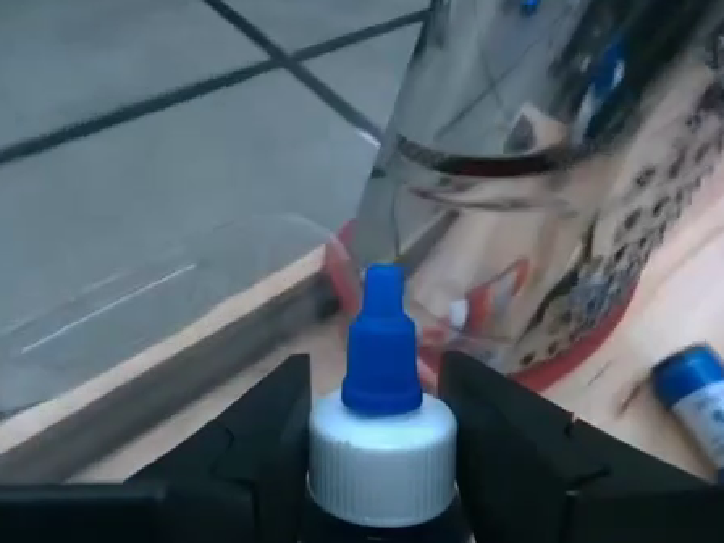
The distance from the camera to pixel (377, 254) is 22 cm.
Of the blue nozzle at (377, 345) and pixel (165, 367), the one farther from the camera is pixel (165, 367).
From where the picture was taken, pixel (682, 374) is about 30 cm away.
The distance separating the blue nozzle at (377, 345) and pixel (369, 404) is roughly 1 cm.
